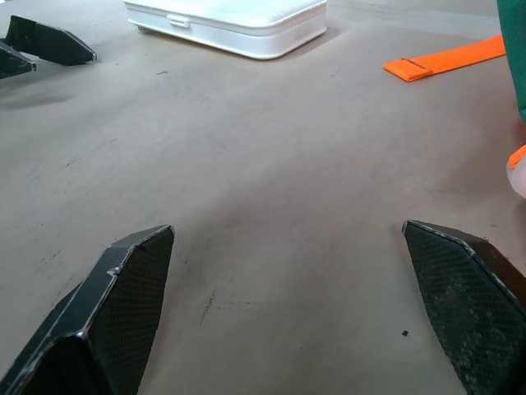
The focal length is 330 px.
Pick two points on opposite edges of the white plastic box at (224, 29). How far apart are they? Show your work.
Actual span ~ 14.9 cm
Opposite edges: (153, 29), (325, 29)
Apparent span = 325 - 153 = 172 px
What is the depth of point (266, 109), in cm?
17.9
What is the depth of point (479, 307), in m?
0.066
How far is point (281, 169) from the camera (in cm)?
13.9
